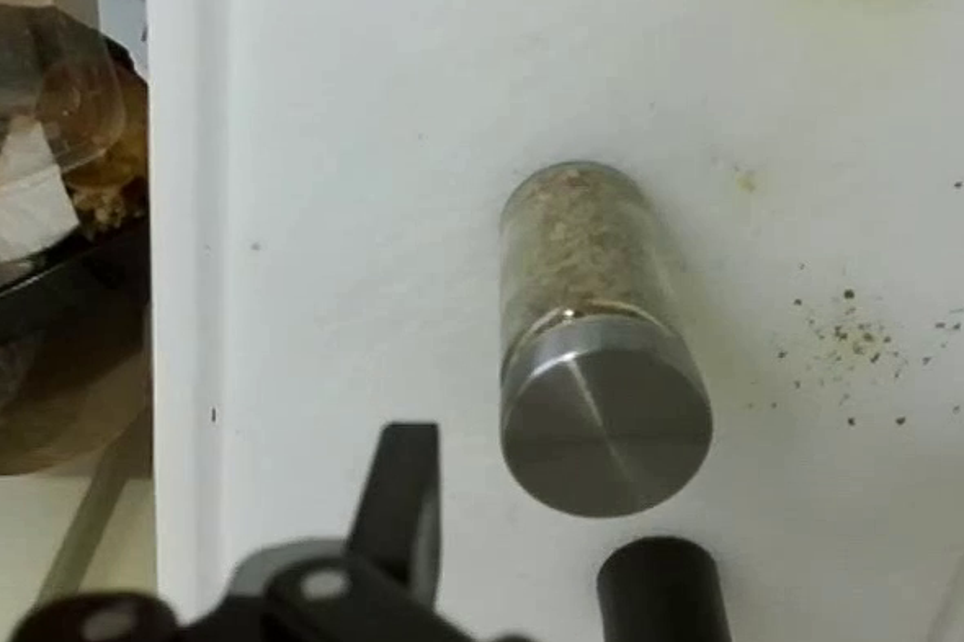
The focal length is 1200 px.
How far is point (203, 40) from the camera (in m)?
0.303
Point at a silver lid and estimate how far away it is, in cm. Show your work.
Location: (606, 409)
Edge pixels: (502, 416), (711, 416)
Span in the image = 711 - 502 = 209 px
Actual span ≈ 4.3 cm
Depth = focal length · actual span / span in the image = 1200 · 4.3 / 209 = 24.7 cm
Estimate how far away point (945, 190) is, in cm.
32.8
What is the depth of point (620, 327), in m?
0.243
